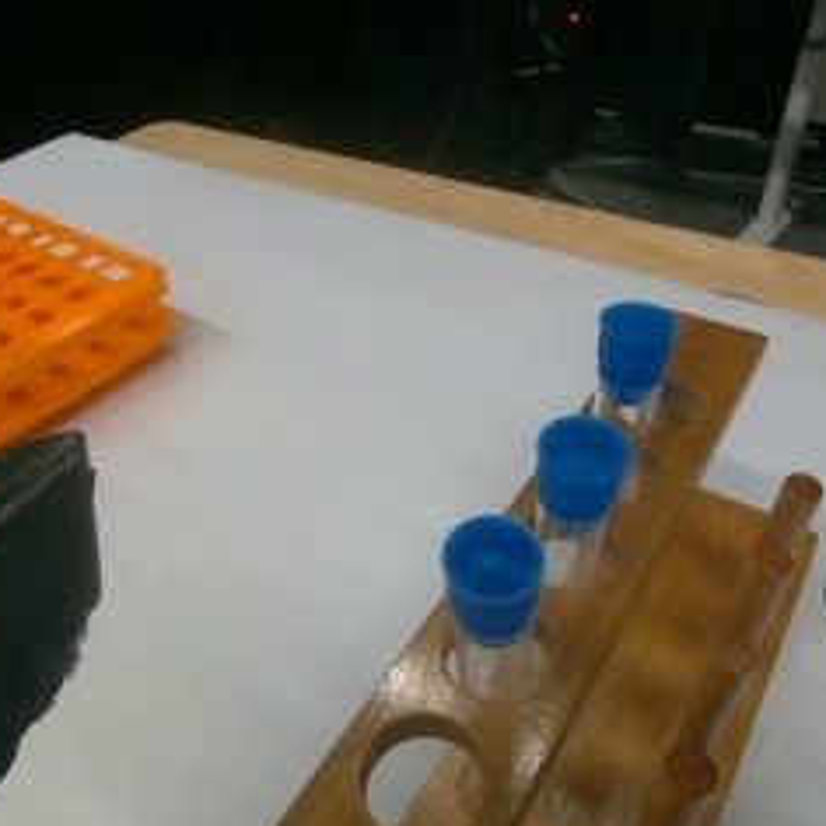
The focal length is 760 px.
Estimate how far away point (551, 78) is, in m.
1.817
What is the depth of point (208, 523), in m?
0.300
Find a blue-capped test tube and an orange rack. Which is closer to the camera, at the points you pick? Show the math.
Blue-capped test tube: at (491, 551), depth ≈ 12.5 cm
Orange rack: at (43, 302), depth ≈ 34.7 cm
Compare the depths: 12.5 < 34.7
Closer to the camera: blue-capped test tube
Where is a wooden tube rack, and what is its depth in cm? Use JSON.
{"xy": [516, 792], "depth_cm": 13.2}
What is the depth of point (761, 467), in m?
0.299
